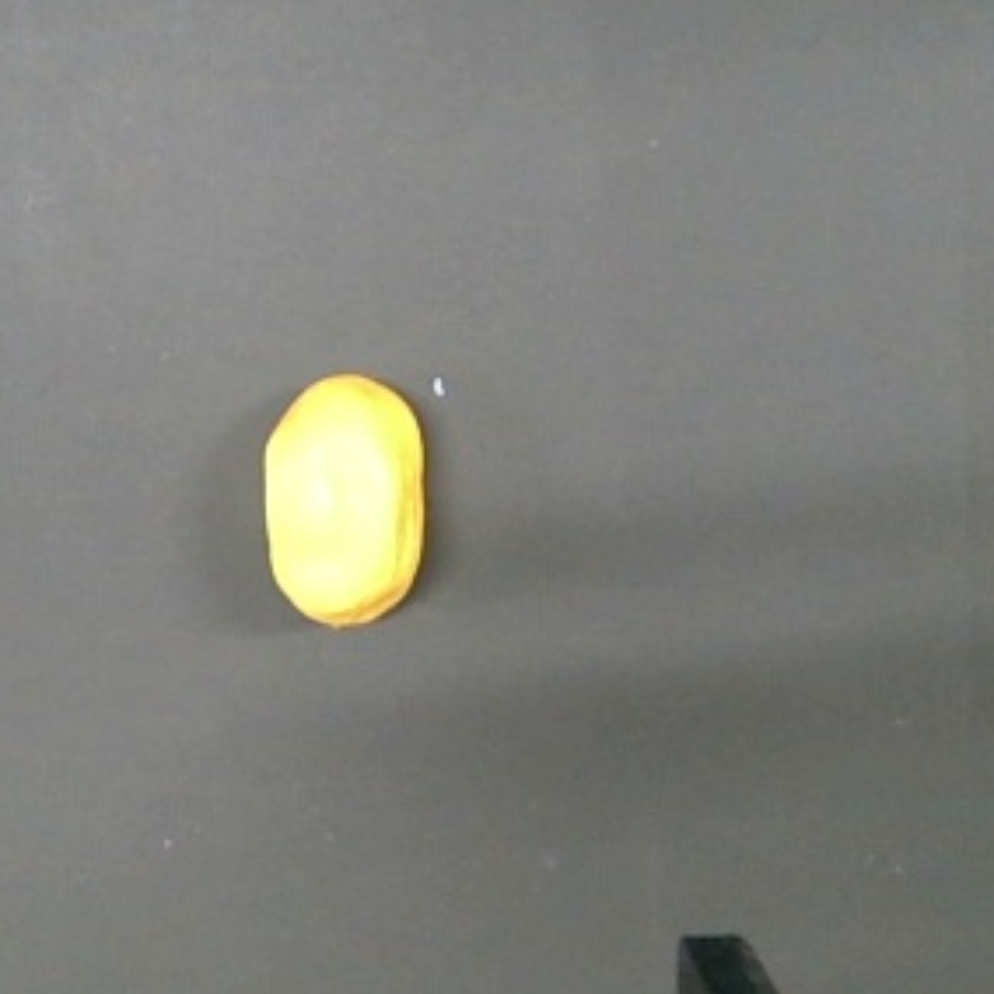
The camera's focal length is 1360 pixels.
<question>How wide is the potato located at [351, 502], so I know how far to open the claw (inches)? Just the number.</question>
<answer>2.3</answer>
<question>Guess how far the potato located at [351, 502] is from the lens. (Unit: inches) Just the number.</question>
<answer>19.2</answer>
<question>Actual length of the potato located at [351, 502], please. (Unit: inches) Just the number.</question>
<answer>3.7</answer>
